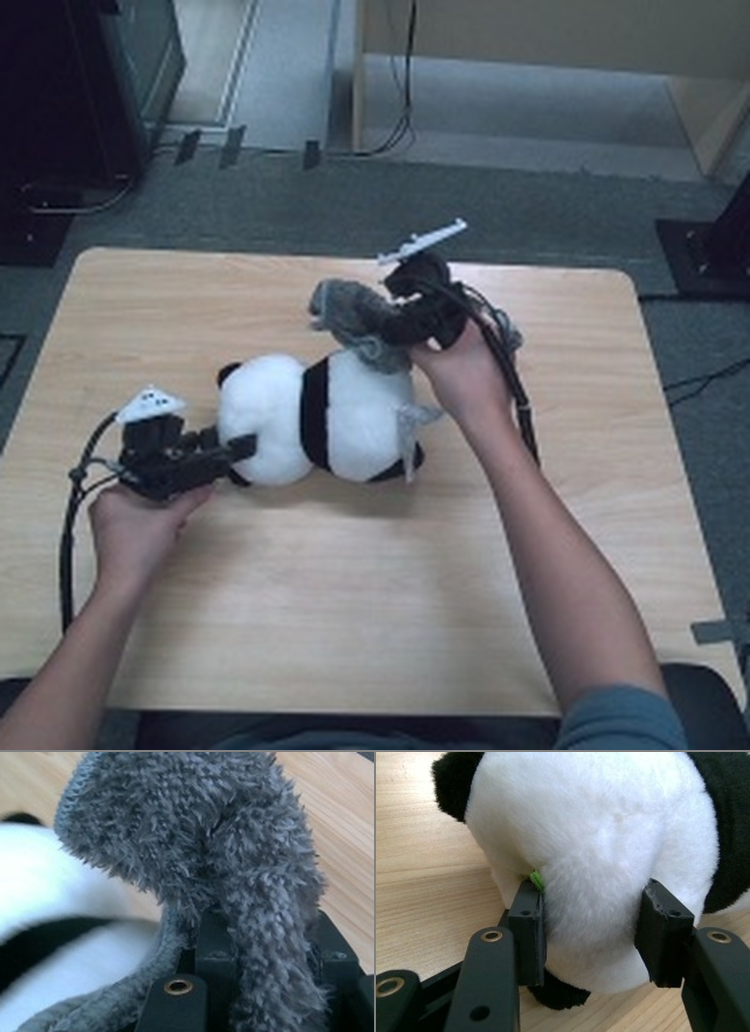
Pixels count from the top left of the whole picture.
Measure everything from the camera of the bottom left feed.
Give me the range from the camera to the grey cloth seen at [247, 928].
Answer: Roughly 7.8 centimetres from the viewpoint.
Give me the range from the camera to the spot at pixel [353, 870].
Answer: Roughly 25.3 centimetres from the viewpoint.
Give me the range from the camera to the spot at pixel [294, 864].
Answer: Roughly 8.1 centimetres from the viewpoint.
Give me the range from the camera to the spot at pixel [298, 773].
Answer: Roughly 30.3 centimetres from the viewpoint.
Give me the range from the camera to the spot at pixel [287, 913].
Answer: Roughly 7.6 centimetres from the viewpoint.
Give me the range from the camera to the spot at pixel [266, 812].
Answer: Roughly 8.5 centimetres from the viewpoint.
